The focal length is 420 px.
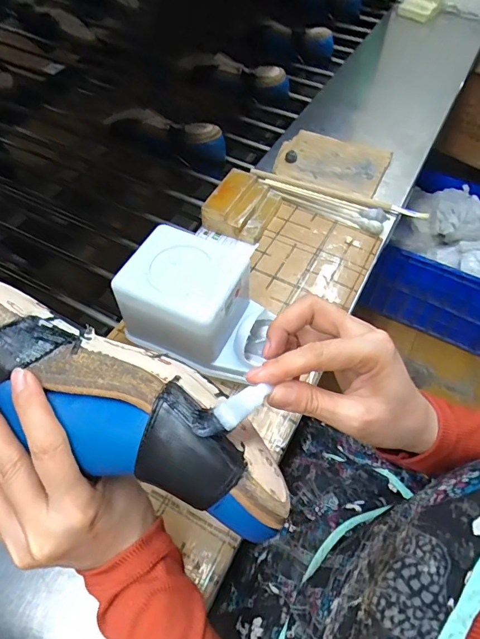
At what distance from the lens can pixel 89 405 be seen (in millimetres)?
222

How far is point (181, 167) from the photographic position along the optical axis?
0.741m

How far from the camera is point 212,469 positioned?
7.96 inches

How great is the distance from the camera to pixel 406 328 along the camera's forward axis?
146.4 cm

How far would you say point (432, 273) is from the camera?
48.93 inches

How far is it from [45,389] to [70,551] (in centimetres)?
8.6

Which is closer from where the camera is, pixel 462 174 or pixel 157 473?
pixel 157 473

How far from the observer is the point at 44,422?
0.212 m

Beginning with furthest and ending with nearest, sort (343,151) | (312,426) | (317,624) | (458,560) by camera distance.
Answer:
(343,151) > (312,426) > (317,624) > (458,560)

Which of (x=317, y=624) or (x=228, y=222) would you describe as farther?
(x=228, y=222)

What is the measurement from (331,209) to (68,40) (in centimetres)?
82.4

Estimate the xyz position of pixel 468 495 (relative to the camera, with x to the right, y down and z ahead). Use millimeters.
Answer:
(118, 91, 216)

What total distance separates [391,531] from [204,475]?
0.117m

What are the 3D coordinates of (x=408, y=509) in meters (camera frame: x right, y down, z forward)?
(0.100, 0.113, 0.249)

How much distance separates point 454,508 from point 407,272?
3.843 ft

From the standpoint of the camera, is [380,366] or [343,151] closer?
[380,366]

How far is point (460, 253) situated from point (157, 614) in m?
1.299

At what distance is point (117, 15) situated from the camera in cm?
108.1

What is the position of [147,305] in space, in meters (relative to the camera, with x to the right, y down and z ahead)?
(-0.087, -0.013, 0.394)

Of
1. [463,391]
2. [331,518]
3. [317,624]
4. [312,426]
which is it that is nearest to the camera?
[317,624]

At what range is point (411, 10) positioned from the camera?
39.59 inches

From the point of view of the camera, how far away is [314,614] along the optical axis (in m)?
0.288

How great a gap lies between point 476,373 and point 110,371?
1.472m
